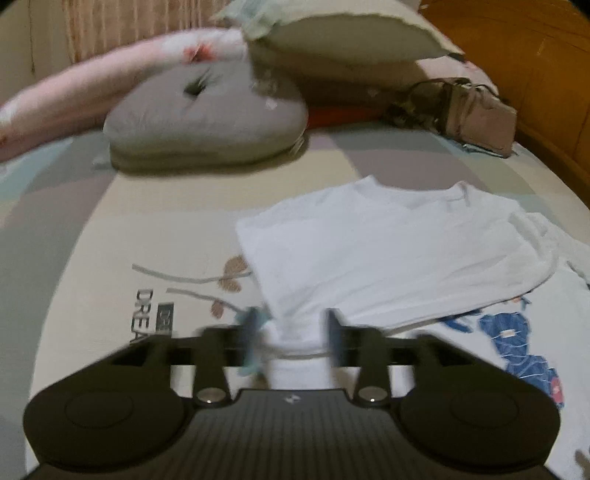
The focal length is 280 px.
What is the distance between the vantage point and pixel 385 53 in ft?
1.399

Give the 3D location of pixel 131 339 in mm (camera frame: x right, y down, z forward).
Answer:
(-125, 70, 180)

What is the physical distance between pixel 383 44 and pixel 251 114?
308 millimetres

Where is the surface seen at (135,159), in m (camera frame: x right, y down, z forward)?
(-0.220, -0.126, 0.329)

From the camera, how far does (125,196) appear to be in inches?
12.09

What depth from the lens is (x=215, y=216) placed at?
28.6 centimetres

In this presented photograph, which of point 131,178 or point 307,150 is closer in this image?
point 131,178

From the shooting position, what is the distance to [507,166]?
18.39 inches

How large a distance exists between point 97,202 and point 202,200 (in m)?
0.155

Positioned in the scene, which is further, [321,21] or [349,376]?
[321,21]

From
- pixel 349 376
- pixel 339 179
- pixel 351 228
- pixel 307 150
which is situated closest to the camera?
pixel 349 376

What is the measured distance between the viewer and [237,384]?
16.7 centimetres

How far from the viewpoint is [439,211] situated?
29.9cm

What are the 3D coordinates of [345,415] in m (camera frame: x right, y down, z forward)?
(0.013, 0.040, 0.057)

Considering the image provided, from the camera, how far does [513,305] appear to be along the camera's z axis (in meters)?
0.204

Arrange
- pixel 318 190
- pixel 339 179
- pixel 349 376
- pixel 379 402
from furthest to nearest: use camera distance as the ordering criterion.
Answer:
pixel 339 179, pixel 318 190, pixel 349 376, pixel 379 402

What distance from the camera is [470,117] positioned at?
48.9 cm

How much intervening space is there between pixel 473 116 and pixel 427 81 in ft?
0.477

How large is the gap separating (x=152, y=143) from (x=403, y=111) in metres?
0.484

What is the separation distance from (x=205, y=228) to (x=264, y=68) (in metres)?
0.366

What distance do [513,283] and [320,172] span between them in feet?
0.907

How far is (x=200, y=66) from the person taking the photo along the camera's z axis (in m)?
0.428

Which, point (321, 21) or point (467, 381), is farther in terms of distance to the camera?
point (321, 21)
